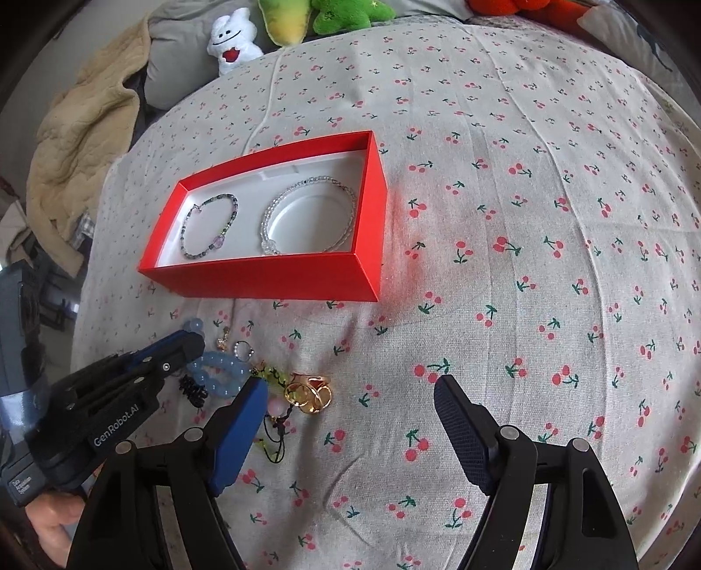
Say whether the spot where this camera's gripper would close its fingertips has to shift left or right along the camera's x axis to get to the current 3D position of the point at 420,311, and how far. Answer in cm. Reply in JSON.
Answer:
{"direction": "right", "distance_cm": 3.7}

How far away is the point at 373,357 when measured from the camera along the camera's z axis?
14.7 centimetres

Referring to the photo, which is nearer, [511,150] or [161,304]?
[511,150]

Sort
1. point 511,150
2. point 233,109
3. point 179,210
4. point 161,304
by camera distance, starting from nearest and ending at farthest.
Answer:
point 511,150
point 179,210
point 161,304
point 233,109

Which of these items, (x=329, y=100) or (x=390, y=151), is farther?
(x=329, y=100)

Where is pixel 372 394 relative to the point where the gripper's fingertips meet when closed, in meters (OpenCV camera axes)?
(0.010, 0.010, 0.014)

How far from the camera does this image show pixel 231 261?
0.423 ft

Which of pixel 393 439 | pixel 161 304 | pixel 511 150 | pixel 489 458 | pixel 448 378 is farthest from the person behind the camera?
pixel 161 304

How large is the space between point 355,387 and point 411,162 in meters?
0.168

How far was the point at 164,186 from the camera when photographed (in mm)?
289

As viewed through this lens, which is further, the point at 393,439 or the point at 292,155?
the point at 292,155

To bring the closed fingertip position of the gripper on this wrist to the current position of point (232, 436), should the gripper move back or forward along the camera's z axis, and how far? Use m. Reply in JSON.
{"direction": "back", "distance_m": 0.054}

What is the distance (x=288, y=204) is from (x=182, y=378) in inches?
5.86

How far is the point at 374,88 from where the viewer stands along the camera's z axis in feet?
0.726

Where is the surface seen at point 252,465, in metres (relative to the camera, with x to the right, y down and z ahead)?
(-0.065, 0.102, 0.145)

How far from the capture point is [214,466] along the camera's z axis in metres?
0.061

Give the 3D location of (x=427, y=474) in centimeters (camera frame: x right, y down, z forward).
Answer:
(3.9, 8.5, 11.7)

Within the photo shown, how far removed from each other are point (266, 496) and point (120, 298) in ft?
0.961

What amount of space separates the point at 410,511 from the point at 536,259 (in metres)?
0.158

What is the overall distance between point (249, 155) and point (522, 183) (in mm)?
200

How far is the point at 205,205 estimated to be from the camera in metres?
0.188

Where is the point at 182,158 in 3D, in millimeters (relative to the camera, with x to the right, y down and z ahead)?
(-256, -227, 302)

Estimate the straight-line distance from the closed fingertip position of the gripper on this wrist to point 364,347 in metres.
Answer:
0.026

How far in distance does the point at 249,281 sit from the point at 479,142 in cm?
20.3

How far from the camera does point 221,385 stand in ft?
0.550

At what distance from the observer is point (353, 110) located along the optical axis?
21.4 cm

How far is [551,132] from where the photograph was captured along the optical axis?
0.517 ft
